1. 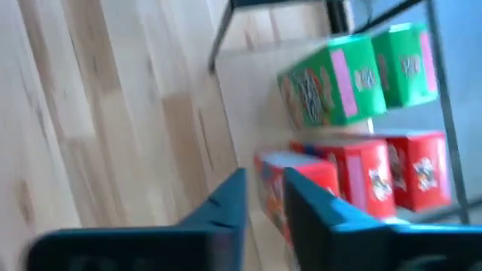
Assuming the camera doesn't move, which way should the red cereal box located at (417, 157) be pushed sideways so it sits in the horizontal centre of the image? left
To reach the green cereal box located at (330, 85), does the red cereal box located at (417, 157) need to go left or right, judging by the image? left
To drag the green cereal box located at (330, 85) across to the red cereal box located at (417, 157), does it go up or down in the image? down
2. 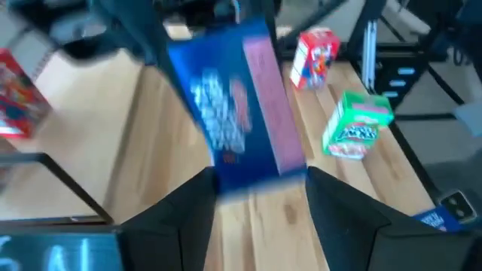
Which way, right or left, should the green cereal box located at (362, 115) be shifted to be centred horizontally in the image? left
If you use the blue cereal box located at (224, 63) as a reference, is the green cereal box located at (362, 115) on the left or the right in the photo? right
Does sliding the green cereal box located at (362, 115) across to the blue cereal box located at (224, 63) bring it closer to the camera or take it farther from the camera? closer
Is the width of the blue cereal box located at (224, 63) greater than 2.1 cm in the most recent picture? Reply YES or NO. YES
